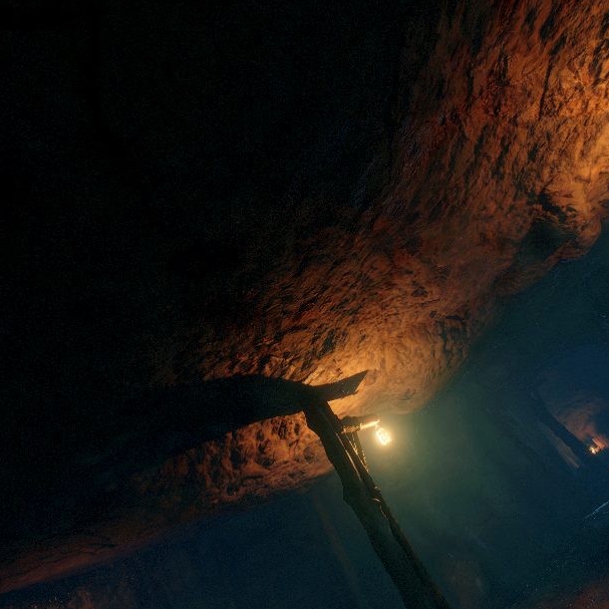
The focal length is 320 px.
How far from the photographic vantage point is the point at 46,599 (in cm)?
741

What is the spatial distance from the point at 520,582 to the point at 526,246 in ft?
29.1

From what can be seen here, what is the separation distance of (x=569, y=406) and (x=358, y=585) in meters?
17.0

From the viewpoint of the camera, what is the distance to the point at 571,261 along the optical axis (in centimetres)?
737

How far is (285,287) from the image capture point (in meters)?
3.83

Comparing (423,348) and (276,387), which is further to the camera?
(423,348)

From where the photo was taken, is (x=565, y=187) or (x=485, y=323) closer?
(x=565, y=187)

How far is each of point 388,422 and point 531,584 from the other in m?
4.93

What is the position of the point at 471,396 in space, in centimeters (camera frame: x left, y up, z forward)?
(-691, -383, 1337)

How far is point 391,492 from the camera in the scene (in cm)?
1039

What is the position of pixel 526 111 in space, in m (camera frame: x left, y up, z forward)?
(-3.09, 2.69, 4.49)

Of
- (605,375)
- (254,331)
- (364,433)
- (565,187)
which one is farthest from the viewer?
(605,375)

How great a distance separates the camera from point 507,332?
11355mm

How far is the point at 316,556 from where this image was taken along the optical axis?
34.8 ft

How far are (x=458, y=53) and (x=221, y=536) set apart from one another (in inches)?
514

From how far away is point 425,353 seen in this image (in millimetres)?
7935

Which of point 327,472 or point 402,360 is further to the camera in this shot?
point 327,472

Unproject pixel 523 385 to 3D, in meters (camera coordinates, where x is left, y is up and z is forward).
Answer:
(-10.15, -3.77, 14.99)

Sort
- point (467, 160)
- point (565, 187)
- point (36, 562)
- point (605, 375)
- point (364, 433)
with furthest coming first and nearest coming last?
1. point (605, 375)
2. point (364, 433)
3. point (36, 562)
4. point (565, 187)
5. point (467, 160)

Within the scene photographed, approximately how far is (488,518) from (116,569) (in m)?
11.2

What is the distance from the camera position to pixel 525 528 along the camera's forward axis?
9.93m

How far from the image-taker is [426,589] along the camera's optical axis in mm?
4248

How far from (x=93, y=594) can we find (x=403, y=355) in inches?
389
